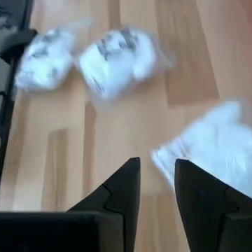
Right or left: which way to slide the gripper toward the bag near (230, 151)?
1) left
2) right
2) right
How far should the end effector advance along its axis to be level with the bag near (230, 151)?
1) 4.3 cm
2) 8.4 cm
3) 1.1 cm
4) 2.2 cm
1) 4.3 cm
